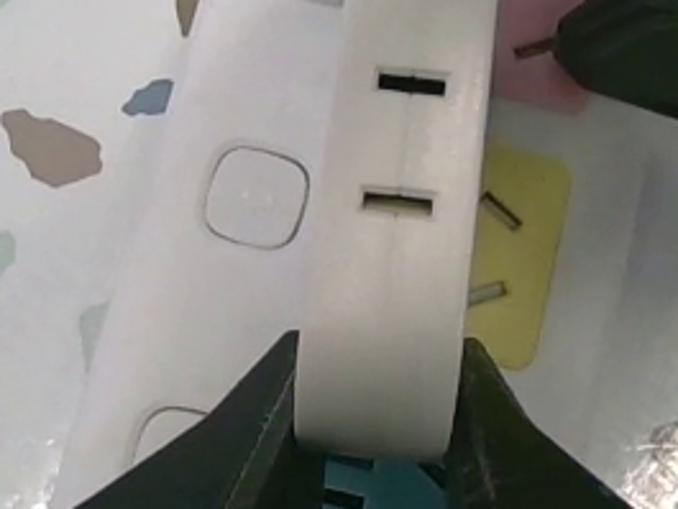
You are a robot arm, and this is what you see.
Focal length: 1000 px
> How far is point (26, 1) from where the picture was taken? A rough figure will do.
around 20 centimetres
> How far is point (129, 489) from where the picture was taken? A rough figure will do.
around 9 centimetres
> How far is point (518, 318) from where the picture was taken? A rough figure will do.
around 16 centimetres
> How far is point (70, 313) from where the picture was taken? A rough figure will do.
around 19 centimetres
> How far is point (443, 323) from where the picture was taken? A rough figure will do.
around 10 centimetres
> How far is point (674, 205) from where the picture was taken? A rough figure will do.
around 19 centimetres
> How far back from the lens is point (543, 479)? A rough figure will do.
around 9 centimetres
